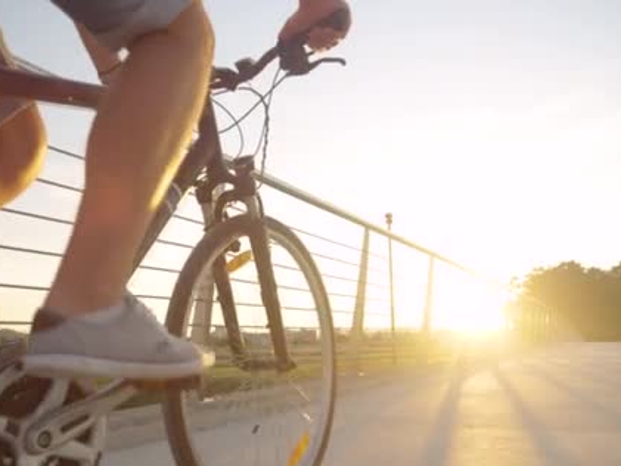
How big is the white sneaker at (112, 348) along its longest side? [cm]
25.9

how wide would u say the white sneaker at (112, 348) is
[cm]
11.8

Let me know the depth of the white sneaker at (112, 348). [cm]
112.6

